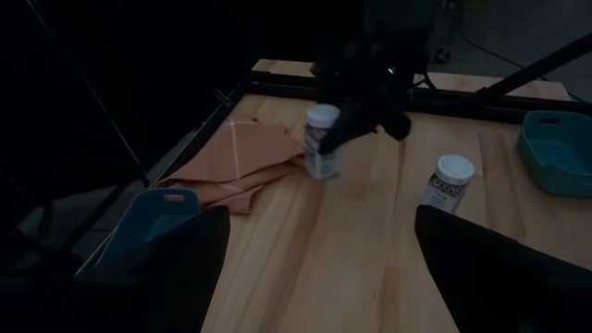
### With the gripper at the image centre, which of its sides is more likely to bump the tan-lidded spice jar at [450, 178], right or left?
a: right
b: left
a

### If this photo were rotated 90 degrees counterclockwise, would the tan-lidded spice jar be below or above the lid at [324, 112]?
a: above
b: below
a

